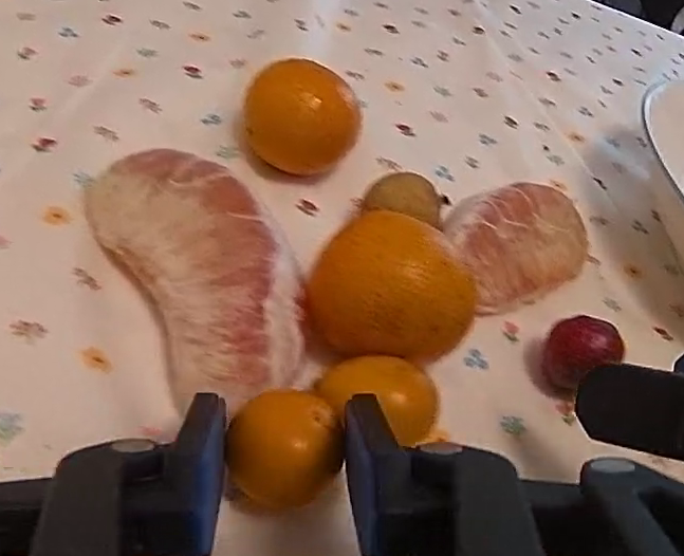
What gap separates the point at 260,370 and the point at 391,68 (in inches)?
7.75

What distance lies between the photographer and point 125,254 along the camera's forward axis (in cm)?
20.2

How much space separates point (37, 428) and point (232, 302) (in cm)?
5.6

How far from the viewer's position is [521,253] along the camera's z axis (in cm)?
24.1

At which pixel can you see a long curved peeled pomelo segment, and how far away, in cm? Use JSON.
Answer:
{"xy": [205, 277], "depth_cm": 19.3}

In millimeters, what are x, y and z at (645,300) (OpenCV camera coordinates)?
(109, 9, 267)

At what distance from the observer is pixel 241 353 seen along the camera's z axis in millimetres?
181

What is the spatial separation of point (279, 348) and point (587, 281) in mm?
128

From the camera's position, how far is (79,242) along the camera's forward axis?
0.672 feet

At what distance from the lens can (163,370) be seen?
0.605ft

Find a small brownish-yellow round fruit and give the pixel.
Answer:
[404, 198]

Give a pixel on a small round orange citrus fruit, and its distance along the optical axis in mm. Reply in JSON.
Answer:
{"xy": [284, 448], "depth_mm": 143}

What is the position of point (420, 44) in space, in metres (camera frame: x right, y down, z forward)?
(0.038, -0.110, 0.361)

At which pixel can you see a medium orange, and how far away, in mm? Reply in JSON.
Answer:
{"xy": [300, 115], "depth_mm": 241}

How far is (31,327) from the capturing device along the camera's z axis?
0.589 ft

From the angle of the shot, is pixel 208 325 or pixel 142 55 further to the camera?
pixel 142 55

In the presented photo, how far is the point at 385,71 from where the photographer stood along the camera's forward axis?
332mm

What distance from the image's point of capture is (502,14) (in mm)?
432

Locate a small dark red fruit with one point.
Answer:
[580,353]

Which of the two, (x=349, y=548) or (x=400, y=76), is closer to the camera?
(x=349, y=548)

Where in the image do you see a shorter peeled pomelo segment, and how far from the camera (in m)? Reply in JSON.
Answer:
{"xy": [522, 245], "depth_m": 0.242}

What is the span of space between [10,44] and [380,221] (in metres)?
0.163

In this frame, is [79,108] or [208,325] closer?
[208,325]
